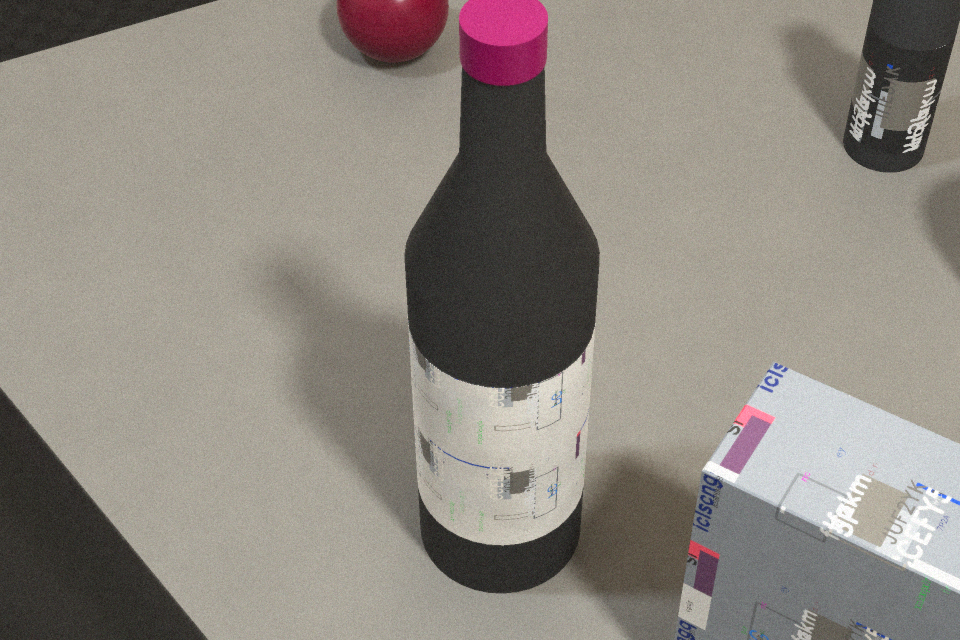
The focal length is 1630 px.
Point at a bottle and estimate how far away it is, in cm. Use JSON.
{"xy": [501, 323], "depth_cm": 60.8}
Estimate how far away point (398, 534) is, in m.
0.770
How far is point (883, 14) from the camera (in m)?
0.862
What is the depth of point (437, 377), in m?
0.647
